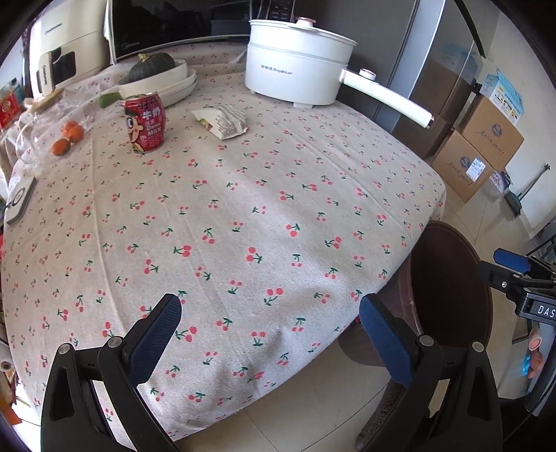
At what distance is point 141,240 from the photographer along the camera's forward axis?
7.18 inches

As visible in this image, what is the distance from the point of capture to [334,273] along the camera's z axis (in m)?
0.178

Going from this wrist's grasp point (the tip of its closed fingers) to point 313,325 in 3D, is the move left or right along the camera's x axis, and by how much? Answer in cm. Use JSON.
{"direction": "right", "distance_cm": 3.4}

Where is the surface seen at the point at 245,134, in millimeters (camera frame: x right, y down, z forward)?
(-39, -150, 292)

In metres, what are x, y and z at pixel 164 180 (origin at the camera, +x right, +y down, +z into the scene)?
(-0.129, -0.065, 0.227)

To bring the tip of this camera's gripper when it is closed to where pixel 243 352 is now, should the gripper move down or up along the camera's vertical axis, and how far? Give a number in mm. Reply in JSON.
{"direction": "down", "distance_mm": 50}

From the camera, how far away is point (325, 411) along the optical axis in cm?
35.2

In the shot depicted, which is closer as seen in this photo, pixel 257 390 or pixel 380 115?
pixel 257 390

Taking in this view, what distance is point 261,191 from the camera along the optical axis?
8.90 inches

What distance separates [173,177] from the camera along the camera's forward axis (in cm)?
23.2

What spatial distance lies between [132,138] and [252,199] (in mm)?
203

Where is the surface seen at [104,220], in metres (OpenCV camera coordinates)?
(-0.188, -0.015, 0.186)

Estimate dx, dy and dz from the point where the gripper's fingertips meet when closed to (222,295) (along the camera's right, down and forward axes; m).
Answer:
(-0.041, 0.016, 0.038)

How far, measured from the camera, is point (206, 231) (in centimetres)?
19.9

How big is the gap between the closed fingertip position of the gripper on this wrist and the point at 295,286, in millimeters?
52

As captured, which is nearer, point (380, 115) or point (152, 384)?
point (152, 384)

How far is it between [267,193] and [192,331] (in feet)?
0.505

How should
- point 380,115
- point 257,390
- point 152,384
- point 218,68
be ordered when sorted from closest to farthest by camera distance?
1. point 152,384
2. point 257,390
3. point 218,68
4. point 380,115

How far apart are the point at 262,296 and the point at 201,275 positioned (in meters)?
0.055

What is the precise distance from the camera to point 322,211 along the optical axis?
0.220 metres

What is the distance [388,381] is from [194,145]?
67.4 centimetres

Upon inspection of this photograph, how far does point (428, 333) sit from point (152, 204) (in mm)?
600

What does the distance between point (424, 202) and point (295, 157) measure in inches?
8.29

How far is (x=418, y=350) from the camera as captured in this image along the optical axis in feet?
0.188

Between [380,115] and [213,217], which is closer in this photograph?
[213,217]

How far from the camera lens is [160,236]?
188 mm

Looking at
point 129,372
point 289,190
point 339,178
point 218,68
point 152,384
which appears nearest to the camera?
point 129,372
